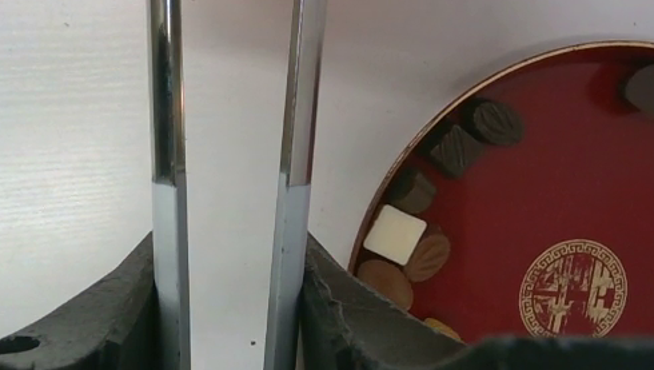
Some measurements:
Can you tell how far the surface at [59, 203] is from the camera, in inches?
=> Depth: 11.9 inches.
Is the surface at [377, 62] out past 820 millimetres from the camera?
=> no
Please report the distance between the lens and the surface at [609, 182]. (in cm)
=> I'd estimate 37.2 centimetres.
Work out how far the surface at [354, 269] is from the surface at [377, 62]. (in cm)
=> That's roughly 11.6 centimetres.
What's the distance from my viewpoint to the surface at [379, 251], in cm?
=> It's roughly 32.9 centimetres from the lens.
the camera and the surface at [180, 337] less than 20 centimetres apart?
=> yes
